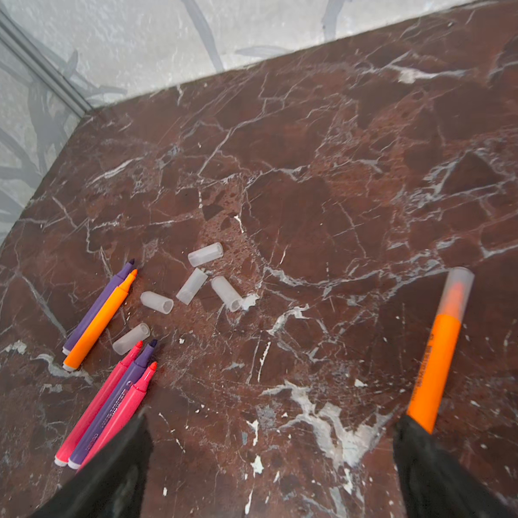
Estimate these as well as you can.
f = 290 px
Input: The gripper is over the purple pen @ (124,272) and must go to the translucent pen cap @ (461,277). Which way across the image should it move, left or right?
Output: Right.
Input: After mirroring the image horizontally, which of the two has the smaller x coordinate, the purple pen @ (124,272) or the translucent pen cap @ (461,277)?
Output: The translucent pen cap.
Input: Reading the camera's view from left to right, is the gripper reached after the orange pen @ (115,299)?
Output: Yes.
